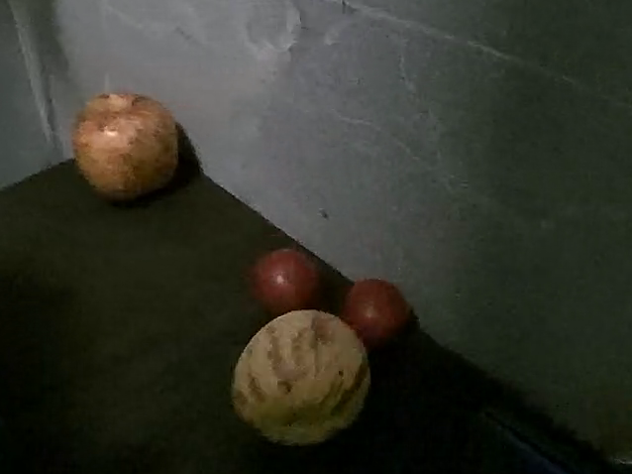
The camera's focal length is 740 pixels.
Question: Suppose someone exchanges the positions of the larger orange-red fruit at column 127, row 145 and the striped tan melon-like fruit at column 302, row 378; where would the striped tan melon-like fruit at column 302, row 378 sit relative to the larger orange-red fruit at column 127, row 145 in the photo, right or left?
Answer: left

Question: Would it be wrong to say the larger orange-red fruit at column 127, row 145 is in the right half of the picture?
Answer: yes

